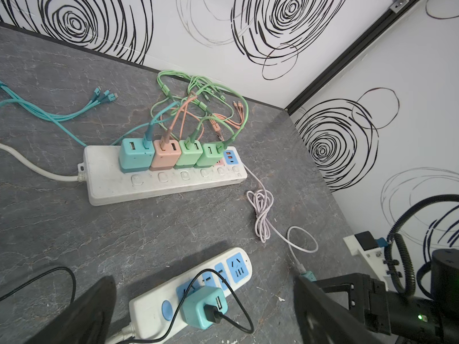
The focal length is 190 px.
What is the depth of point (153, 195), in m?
0.312
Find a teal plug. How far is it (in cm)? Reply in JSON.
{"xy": [209, 295], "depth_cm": 21.7}
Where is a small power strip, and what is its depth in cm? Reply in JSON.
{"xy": [113, 187], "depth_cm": 26.4}
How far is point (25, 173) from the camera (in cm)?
24.6
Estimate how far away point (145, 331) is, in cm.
21.0
